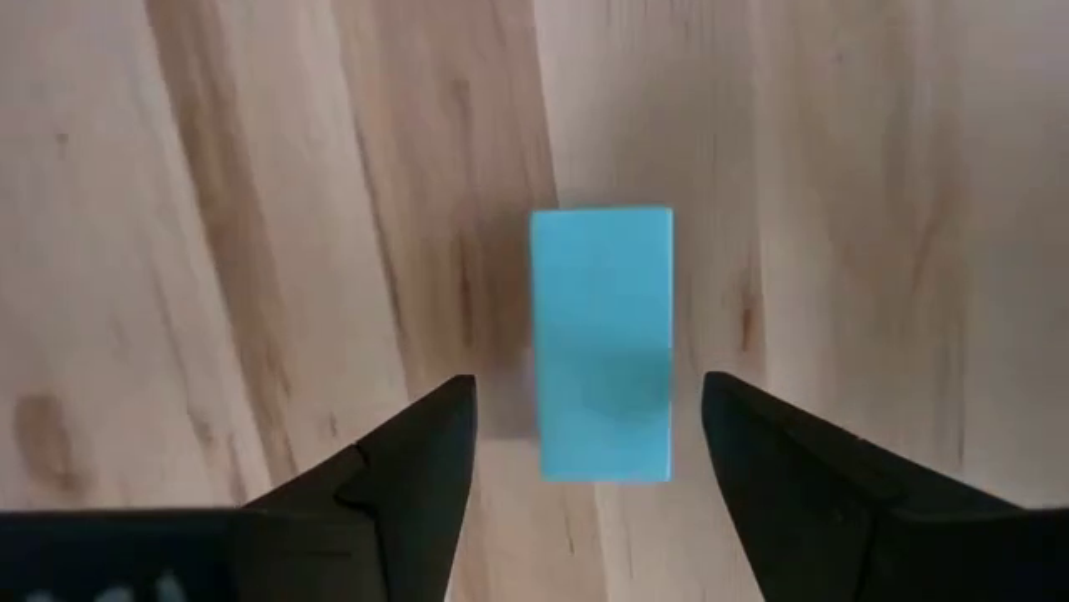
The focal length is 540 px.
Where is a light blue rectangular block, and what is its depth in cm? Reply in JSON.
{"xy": [603, 341], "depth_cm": 11.6}
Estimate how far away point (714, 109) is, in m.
0.116
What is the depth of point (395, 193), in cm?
12.7
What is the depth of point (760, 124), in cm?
11.6
